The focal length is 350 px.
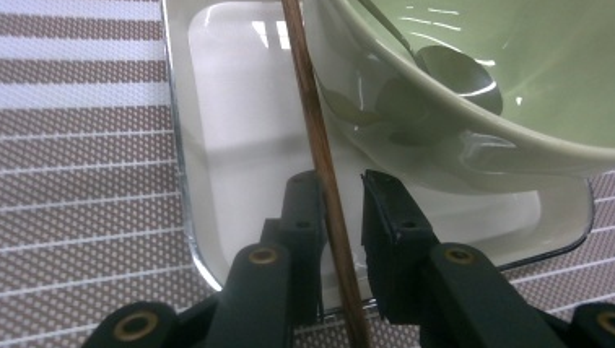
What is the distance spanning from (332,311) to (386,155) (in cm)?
4.9

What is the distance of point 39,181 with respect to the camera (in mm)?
111

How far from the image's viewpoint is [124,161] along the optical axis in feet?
0.39

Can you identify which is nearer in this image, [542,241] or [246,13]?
[542,241]

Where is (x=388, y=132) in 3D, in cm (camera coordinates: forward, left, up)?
(9.7, -2.2, 1.1)

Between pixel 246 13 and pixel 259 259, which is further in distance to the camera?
pixel 246 13

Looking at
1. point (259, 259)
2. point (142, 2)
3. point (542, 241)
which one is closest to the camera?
point (259, 259)

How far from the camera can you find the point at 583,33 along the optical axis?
13.2 centimetres

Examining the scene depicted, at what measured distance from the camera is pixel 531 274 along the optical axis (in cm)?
13.4

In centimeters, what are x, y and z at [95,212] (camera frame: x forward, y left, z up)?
(11.0, 6.7, -1.2)

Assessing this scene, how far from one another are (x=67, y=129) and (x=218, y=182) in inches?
2.16

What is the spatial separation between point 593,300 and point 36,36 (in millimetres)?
237

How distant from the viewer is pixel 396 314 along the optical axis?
78 millimetres

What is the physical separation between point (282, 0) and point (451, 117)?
11.0 centimetres

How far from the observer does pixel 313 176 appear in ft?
0.32

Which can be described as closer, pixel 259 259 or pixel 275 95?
pixel 259 259

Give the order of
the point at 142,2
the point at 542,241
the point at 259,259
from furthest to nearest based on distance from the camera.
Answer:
the point at 142,2
the point at 542,241
the point at 259,259

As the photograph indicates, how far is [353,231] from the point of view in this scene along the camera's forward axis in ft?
0.36

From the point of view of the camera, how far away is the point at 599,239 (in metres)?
0.15

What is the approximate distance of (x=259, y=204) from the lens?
0.397 ft

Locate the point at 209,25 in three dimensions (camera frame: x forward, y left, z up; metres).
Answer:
(0.153, 0.043, 0.064)

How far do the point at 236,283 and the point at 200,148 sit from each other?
0.08m

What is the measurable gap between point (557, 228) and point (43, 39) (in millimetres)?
207
